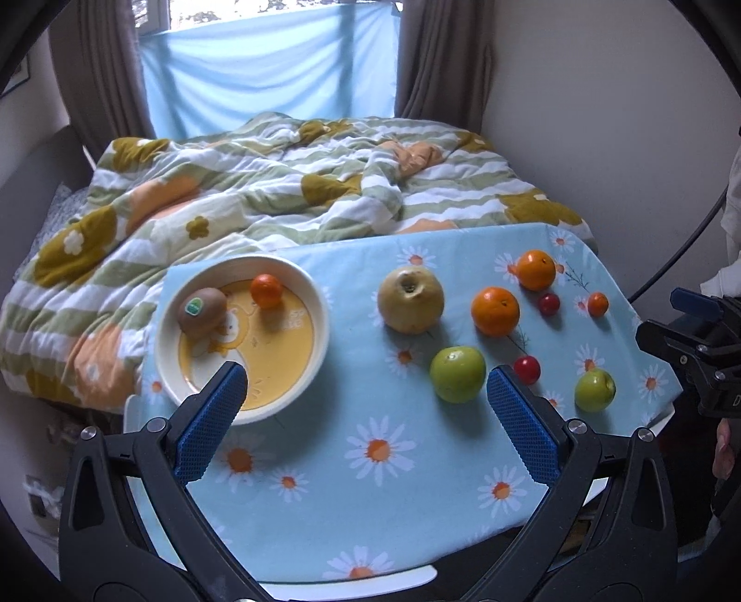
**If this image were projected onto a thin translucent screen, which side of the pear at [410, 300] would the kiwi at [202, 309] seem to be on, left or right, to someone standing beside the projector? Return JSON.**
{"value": "left"}

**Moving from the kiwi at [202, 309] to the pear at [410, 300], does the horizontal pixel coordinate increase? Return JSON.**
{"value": "yes"}

